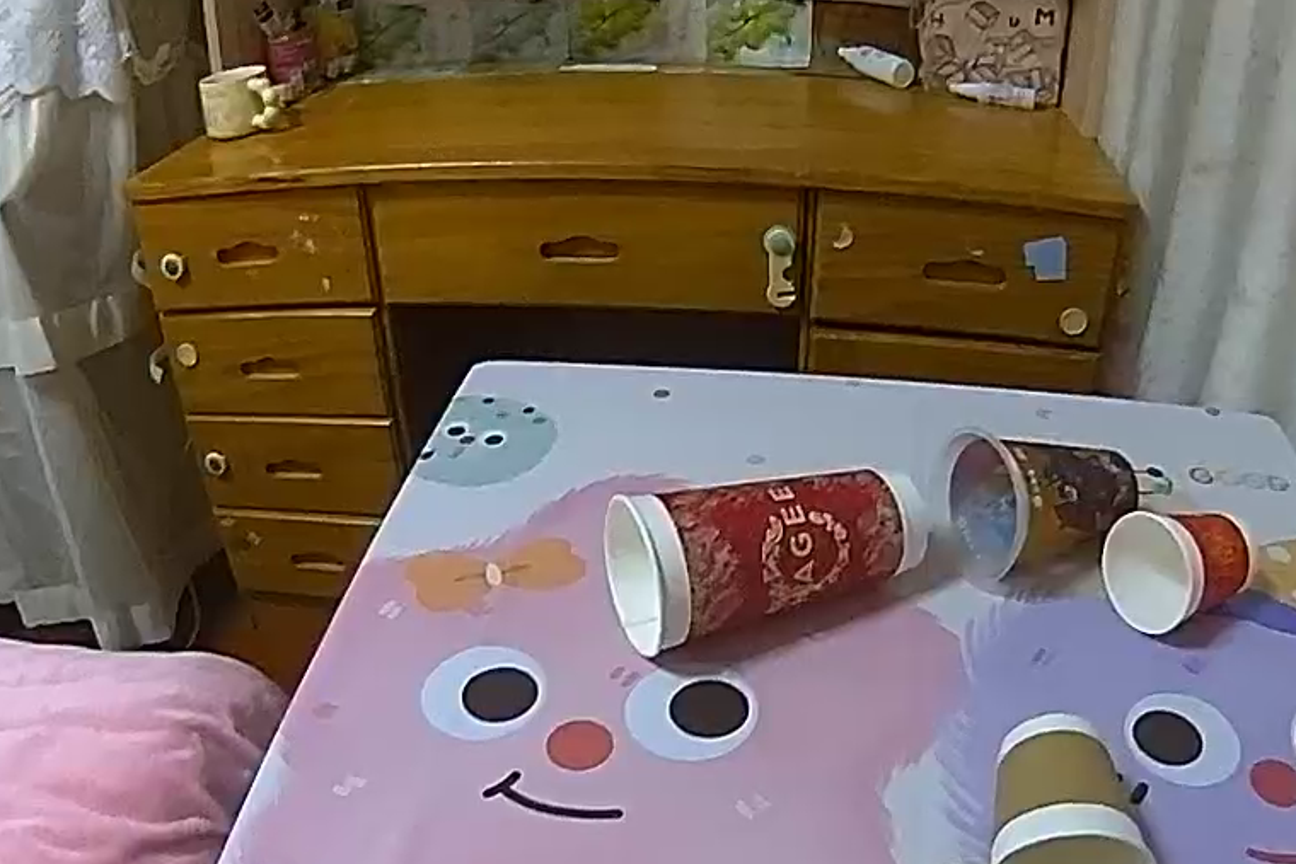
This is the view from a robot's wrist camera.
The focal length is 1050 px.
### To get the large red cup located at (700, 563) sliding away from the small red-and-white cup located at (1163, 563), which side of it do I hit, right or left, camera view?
right

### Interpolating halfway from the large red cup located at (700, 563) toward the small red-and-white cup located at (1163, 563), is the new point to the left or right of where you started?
right

